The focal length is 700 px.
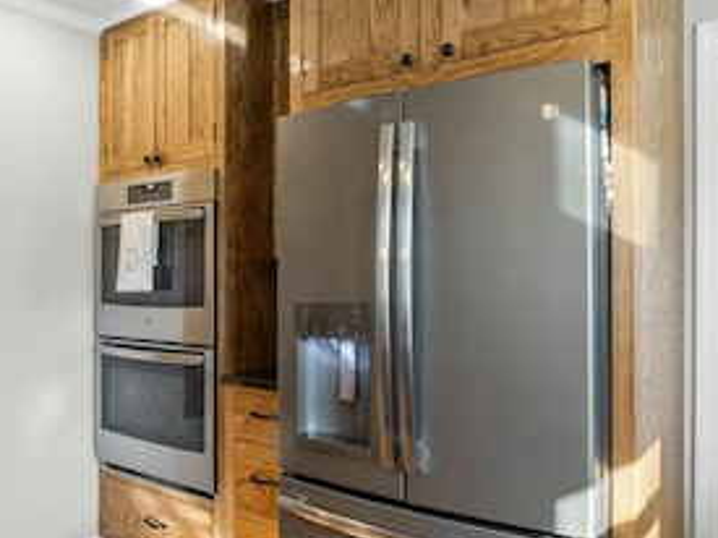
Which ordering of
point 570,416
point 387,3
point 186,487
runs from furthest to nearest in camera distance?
1. point 186,487
2. point 387,3
3. point 570,416

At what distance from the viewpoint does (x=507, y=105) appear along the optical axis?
170 centimetres

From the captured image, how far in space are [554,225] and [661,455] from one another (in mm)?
786

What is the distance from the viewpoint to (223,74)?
2.67 m

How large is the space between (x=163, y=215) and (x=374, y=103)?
1257mm

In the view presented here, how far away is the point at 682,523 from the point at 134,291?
2159mm

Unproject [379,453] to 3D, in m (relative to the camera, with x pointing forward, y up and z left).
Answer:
(1.86, -0.48, -0.04)

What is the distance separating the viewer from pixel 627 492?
5.64 ft

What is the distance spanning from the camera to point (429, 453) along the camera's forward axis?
5.99 feet

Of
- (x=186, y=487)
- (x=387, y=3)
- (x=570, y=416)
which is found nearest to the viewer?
(x=570, y=416)

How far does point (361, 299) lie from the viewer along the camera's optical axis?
1932mm

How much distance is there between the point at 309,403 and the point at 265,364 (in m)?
0.84

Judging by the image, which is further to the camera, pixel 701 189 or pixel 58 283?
pixel 58 283

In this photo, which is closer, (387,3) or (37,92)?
(387,3)

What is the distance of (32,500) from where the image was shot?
9.48 feet

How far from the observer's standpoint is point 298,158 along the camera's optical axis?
6.80ft

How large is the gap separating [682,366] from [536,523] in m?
0.90

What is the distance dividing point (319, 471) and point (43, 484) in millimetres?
1585

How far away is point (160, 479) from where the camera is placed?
2.88m

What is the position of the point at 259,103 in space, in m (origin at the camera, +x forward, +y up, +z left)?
(2.83, 0.69, 0.42)

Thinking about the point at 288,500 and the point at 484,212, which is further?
the point at 288,500

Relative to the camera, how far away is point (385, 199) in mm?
1821

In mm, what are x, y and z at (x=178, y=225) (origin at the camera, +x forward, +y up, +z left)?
(2773, 179, 745)
